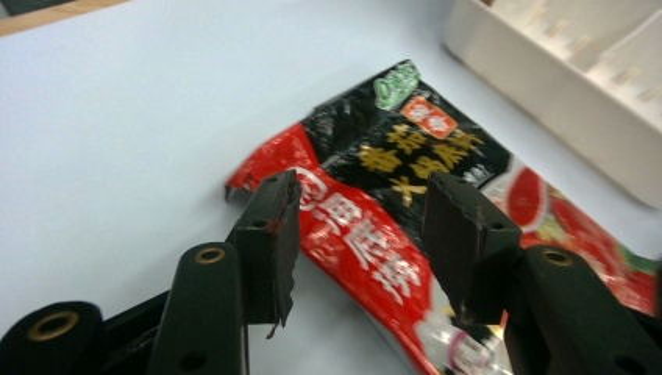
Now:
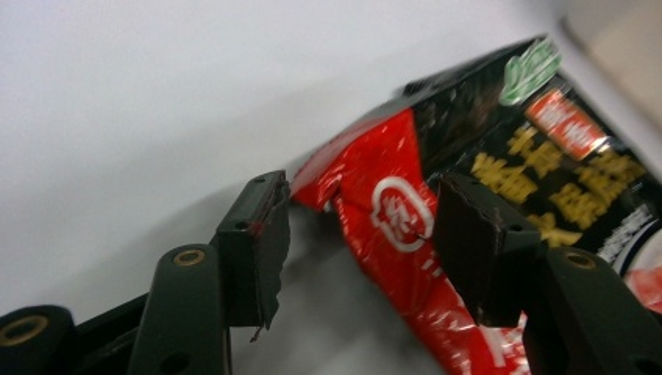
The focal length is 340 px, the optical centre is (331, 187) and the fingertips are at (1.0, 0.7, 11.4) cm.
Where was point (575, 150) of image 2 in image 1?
[437, 134]
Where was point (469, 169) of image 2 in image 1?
[355, 156]
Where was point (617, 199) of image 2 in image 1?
[459, 163]
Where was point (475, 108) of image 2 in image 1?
[356, 115]
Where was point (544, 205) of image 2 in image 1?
[407, 170]
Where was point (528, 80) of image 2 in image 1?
[398, 92]
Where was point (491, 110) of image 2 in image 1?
[369, 115]
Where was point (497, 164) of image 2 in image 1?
[374, 149]
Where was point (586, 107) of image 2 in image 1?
[446, 104]
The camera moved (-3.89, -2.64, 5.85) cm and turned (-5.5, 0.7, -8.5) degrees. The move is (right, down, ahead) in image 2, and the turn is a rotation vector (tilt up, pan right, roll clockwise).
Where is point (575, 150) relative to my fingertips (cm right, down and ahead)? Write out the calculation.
Same point in image 1: (437, 134)
Lens distortion: small
Corrected for the turn = (437, 134) rotated by (5.5, -0.7, 8.5) degrees = (443, 117)
Shift in x = 443 - 575 = -132 px
Pixels from centre = 443 - 331 = 112 px
Depth = (focal length * move right - pixels from centre * move ahead) / shift = (340 * (-3.89) - 112 * 5.85) / (-132) = (-1322.6 - 655.2) / (-132) = -1977.8 / (-132) = 15.0 cm
Right of the camera ~ 10.9 cm
Down from the camera ~ -1.7 cm
Offset = (right, down, depth) - fingertips = (10.9, -1.7, 15.0) - (1.0, 0.7, 11.4) = (9.9, -2.4, 3.6) cm
Between the fingers? no
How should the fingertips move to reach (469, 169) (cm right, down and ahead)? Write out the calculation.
Same point in image 1: (355, 156)
Lens distortion: small
Corrected for the turn = (355, 156) rotated by (5.5, -0.7, 8.5) degrees = (358, 127)
Shift in x = 358 - 469 = -111 px
Pixels from centre = 358 - 331 = 27 px
Depth = (focal length * move right - pixels from centre * move ahead) / shift = (340 * (-3.89) - 27 * 5.85) / (-111) = (-1322.6 - 157.95) / (-111) = -1480.55 / (-111) = 13.3 cm
Right of the camera = (x - centre x) * depth / focal length = (469 - 331) * 13.3 / 340 = 5.4 cm
Down from the camera = (y - centre y) * depth / focal length = (169 - 187) * 13.3 / 340 = -0.7 cm
Offset = (right, down, depth) - fingertips = (5.4, -0.7, 13.3) - (1.0, 0.7, 11.4) = (4.4, -1.4, 1.9) cm
Between the fingers? no
